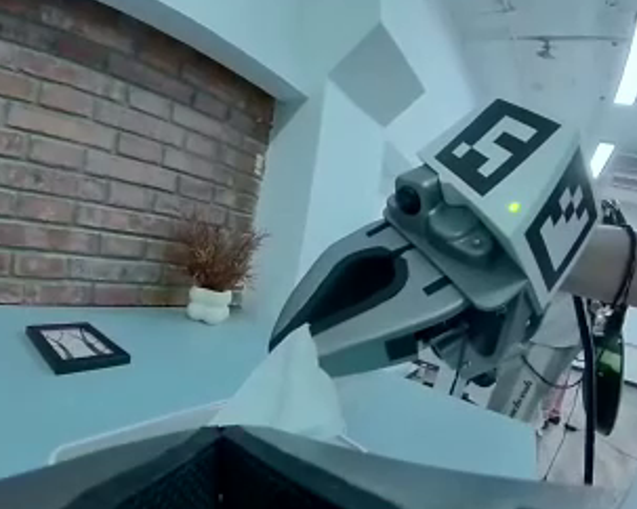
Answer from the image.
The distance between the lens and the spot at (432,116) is 189.3 centimeters.
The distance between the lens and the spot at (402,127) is 152.5 centimeters.
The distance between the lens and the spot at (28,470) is 14.3 centimeters.
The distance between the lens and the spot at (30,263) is 45.5 centimeters.
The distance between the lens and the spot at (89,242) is 56.2 centimeters.
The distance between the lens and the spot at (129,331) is 51.2 centimeters.
